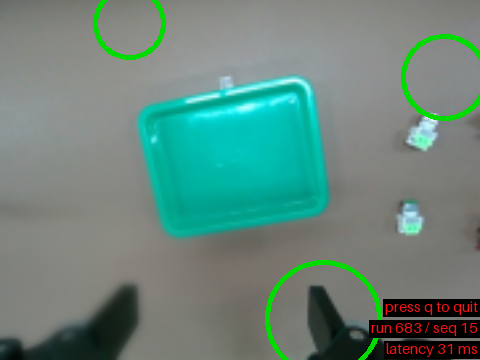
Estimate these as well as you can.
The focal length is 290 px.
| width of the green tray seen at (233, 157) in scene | 33.0 cm. |
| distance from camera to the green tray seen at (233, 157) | 57.2 cm. |
